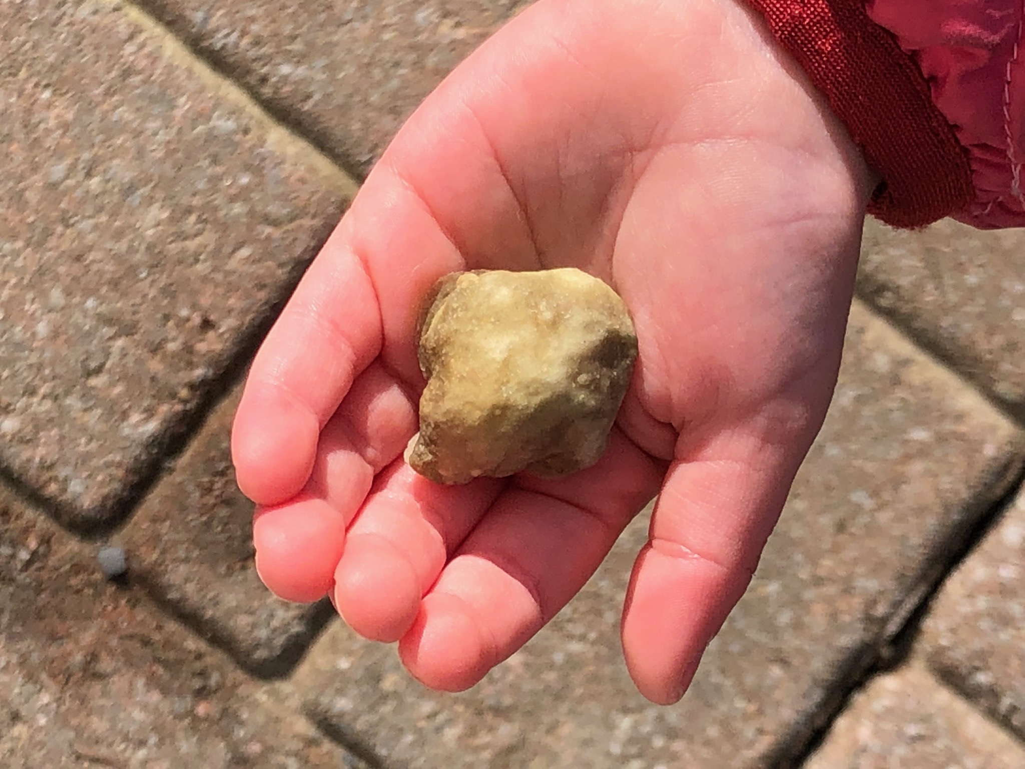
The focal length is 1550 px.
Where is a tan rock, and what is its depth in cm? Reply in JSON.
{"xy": [521, 373], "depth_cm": 19.8}
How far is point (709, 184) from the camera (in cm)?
20.2
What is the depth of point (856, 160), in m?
0.207
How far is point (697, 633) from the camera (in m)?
0.192
